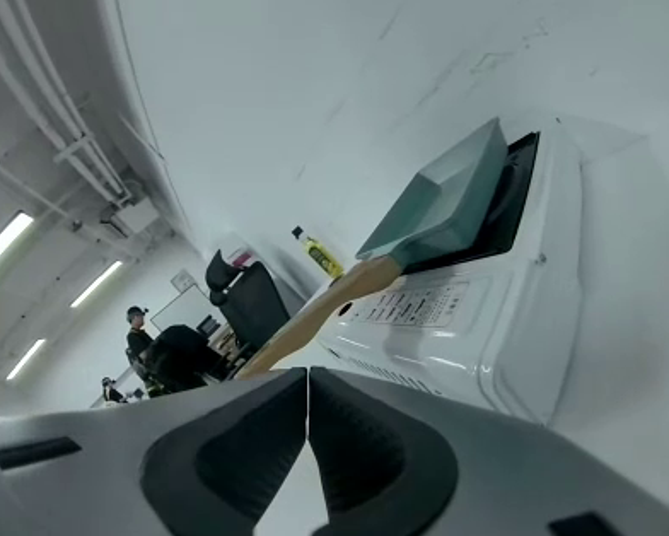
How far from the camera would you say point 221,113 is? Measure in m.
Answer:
0.718 metres
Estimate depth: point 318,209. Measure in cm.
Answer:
79.4 centimetres
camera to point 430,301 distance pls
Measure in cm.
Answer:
20.6 centimetres
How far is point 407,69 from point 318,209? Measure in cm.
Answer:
52.3 centimetres
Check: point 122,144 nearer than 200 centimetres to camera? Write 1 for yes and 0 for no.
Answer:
0
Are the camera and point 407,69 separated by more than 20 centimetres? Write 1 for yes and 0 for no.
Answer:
1
